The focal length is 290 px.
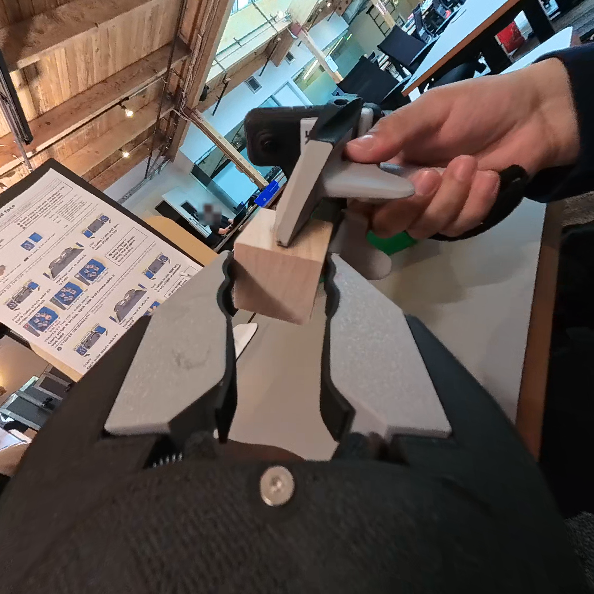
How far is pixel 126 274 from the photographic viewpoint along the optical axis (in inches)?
21.88

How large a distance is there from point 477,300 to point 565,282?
74.7 cm

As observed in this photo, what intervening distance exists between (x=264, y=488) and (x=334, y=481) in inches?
0.48

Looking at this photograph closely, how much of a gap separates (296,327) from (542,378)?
347 mm

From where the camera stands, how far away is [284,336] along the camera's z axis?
20.85 inches

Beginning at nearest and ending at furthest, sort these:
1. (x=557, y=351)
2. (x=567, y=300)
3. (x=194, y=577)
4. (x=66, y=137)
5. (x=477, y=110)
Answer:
(x=194, y=577) < (x=477, y=110) < (x=557, y=351) < (x=567, y=300) < (x=66, y=137)

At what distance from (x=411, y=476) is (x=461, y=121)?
196mm

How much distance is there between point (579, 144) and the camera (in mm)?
179

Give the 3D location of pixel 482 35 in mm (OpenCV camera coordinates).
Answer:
(837, -1197, 1329)

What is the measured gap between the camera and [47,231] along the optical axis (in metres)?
0.538

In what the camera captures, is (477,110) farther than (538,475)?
Yes

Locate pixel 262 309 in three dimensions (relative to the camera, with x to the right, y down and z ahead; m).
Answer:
(-0.017, 0.005, 0.139)

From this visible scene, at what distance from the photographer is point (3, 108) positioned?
2377 mm

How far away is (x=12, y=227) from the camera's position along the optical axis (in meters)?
0.527

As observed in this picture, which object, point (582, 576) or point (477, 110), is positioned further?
point (477, 110)

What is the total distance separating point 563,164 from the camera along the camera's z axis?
19.3 cm

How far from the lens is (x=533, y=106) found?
17.5 centimetres

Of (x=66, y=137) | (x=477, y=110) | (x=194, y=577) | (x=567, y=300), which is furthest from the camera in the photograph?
(x=66, y=137)

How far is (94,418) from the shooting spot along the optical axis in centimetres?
6.2

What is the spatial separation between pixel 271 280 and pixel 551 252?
0.275 meters

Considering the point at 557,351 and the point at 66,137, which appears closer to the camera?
the point at 557,351

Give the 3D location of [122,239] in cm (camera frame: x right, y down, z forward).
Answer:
(-35.8, -11.8, 57.0)

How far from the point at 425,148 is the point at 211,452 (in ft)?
0.658
